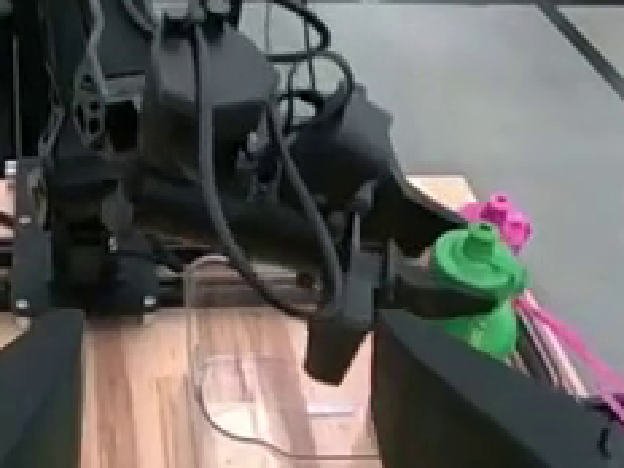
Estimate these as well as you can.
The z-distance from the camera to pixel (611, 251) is 2.413m.
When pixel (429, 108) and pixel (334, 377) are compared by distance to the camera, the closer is pixel (334, 377).
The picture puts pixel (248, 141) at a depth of 0.449m.
